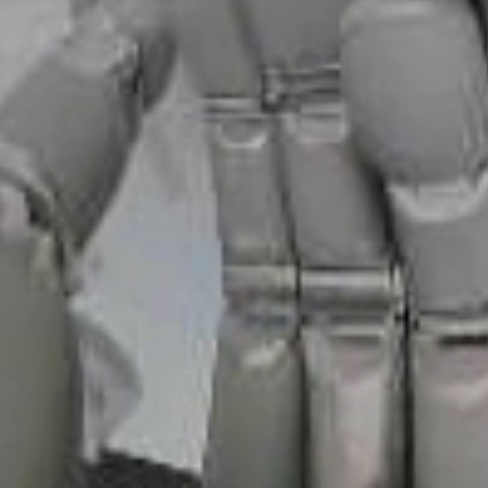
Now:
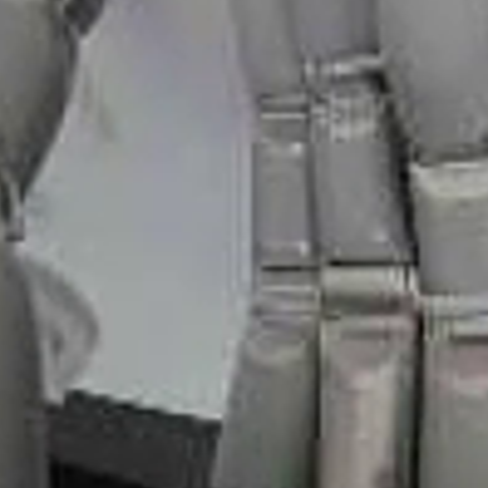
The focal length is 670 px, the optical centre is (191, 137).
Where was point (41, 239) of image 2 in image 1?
[93, 295]
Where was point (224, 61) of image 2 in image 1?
hidden
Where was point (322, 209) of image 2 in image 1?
moved
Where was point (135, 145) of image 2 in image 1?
[204, 208]
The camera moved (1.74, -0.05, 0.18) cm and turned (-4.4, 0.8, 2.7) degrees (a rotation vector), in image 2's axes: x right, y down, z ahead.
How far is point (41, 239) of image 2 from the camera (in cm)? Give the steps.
In image 1: (93, 295)
Lens distortion: too large to triangulate
Depth by eye ~ 24.5 cm
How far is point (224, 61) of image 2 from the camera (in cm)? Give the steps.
In image 1: hidden, so can't triangulate
Depth by eye ~ 16.0 cm
